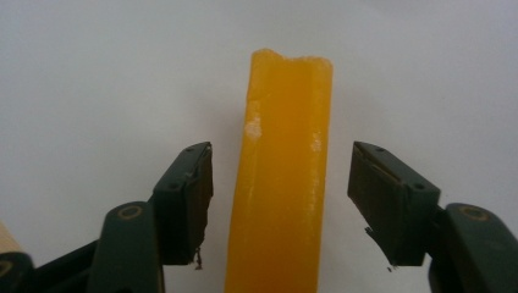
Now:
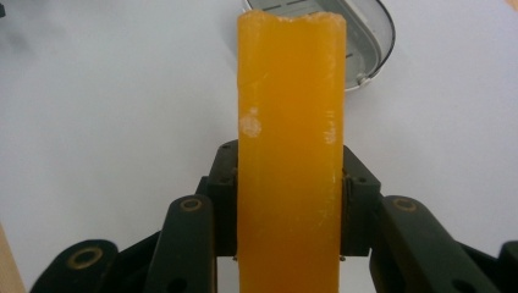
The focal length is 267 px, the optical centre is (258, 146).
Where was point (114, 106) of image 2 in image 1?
[107, 15]
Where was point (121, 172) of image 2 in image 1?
[143, 100]
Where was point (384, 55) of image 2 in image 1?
out of view
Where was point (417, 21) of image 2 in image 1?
out of view
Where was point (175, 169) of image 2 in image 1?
[218, 80]
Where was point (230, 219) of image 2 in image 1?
on the gripper
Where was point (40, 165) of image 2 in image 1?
[22, 115]
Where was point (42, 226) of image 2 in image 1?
[49, 196]
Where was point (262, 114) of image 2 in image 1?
moved
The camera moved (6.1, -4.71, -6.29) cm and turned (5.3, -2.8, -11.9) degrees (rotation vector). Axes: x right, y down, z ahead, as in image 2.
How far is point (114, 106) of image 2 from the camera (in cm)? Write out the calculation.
Same point in image 1: (107, 15)
Lens distortion: small
Corrected for the turn = (107, 15) rotated by (-5.3, 2.8, 11.9) degrees = (155, 22)
Disparity in y = 22 - 106 = -84 px
Pixels from centre = 22 - 146 = -124 px
Depth = (focal length * move down - pixels from centre * move ahead) / disparity = (267 * (-4.71) - (-124) * (-6.29)) / (-84) = (-1257.57 - 779.96) / (-84) = -2037.53 / (-84) = 24.3 cm
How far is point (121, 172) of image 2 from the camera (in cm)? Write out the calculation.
Same point in image 1: (143, 100)
Lens distortion: small
Corrected for the turn = (143, 100) rotated by (-5.3, 2.8, 11.9) degrees = (169, 105)
Disparity in y = 105 - 172 = -67 px
Pixels from centre = 105 - 146 = -41 px
Depth = (focal length * move down - pixels from centre * move ahead) / disparity = (267 * (-4.71) - (-41) * (-6.29)) / (-67) = (-1257.57 - 257.89) / (-67) = -1515.46 / (-67) = 22.6 cm
